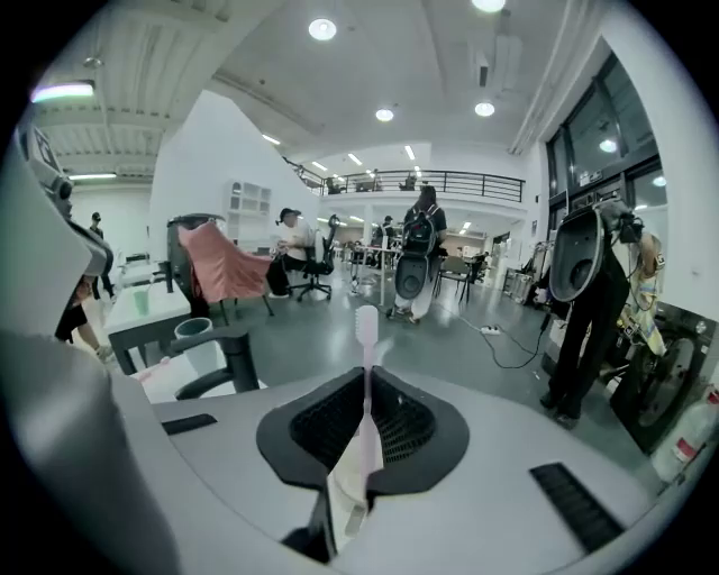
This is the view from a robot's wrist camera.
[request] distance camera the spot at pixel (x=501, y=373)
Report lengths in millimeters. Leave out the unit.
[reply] 1008
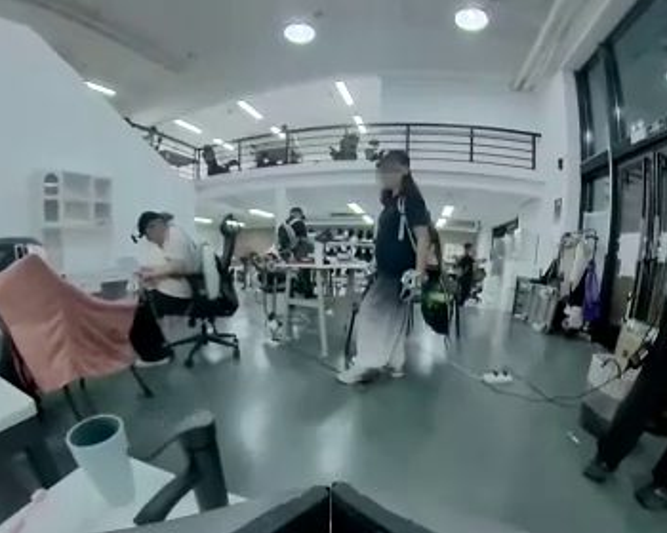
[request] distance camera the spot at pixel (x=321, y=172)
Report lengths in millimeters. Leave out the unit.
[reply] 5935
